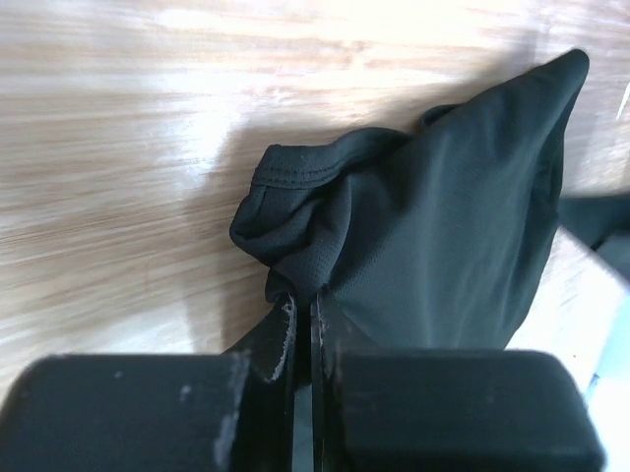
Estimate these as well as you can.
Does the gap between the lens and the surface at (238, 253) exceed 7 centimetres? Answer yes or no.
Yes
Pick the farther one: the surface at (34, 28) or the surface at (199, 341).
The surface at (199, 341) is further.
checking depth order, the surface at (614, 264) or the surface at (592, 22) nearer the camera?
The surface at (614, 264) is closer.
